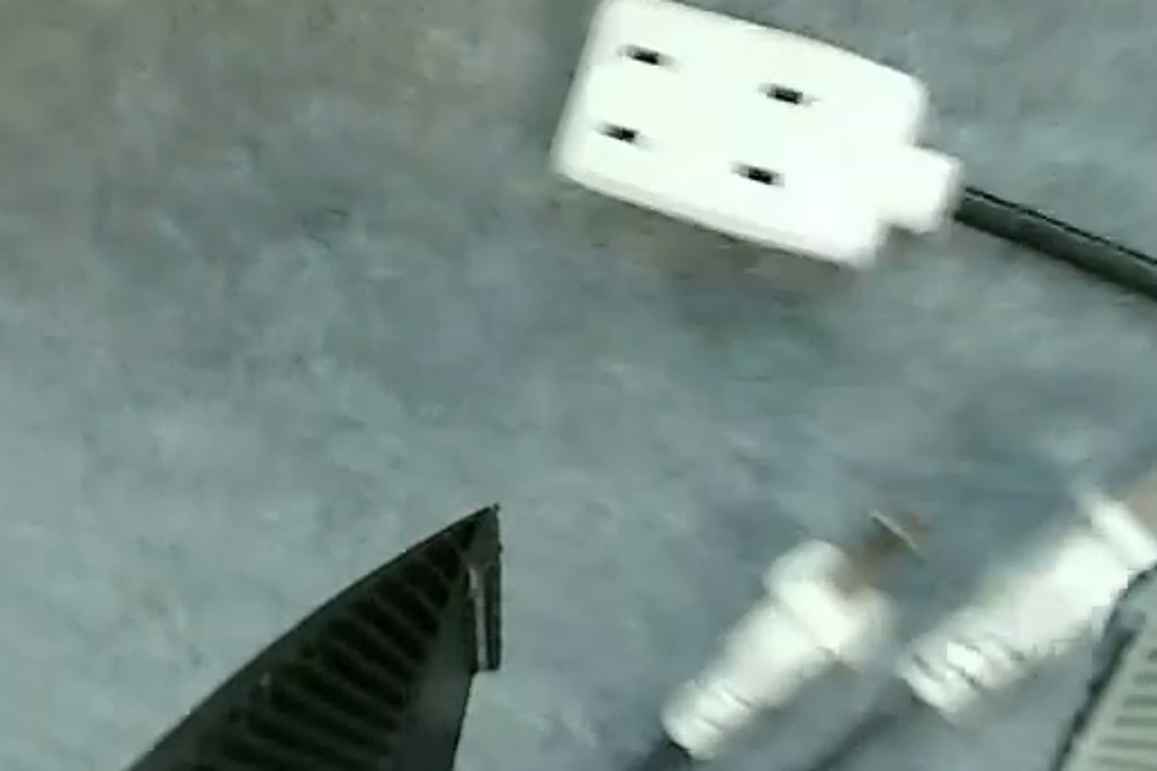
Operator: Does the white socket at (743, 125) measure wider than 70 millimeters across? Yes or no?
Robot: No
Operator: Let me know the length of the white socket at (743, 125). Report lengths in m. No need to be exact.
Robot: Roughly 0.06 meters
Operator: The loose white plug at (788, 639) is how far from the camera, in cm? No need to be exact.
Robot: Roughly 14 centimeters
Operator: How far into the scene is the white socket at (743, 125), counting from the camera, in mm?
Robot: Roughly 160 millimeters
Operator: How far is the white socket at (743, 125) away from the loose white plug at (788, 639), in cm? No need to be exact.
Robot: Roughly 8 centimeters
